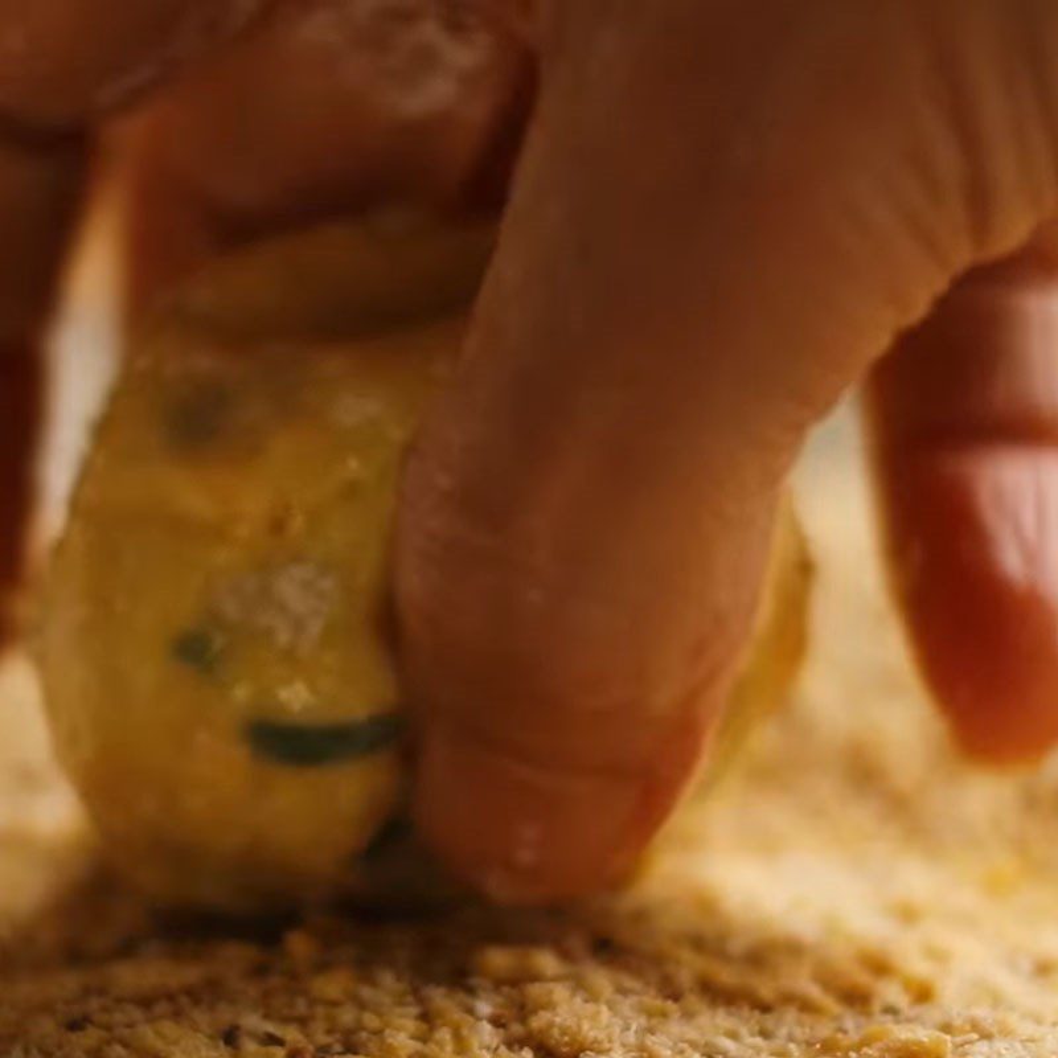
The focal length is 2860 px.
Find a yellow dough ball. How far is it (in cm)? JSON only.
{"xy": [271, 571], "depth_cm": 17.5}
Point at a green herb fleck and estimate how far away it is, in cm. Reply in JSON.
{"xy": [323, 739], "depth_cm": 17.5}
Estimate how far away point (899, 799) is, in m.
0.231
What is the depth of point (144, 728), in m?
0.175
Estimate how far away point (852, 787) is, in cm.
23.3
